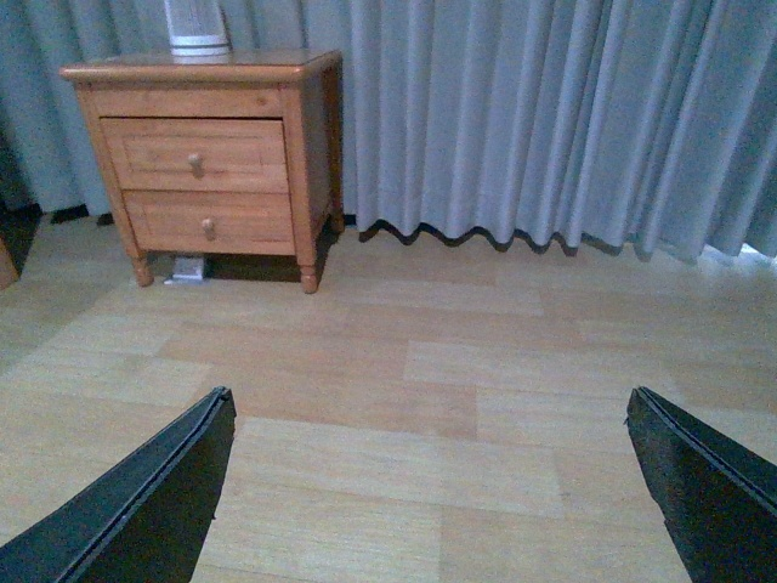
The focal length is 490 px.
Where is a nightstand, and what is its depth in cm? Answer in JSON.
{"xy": [220, 154], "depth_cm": 95.1}
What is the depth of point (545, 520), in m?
0.651
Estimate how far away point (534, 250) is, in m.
1.315
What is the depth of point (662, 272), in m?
1.214
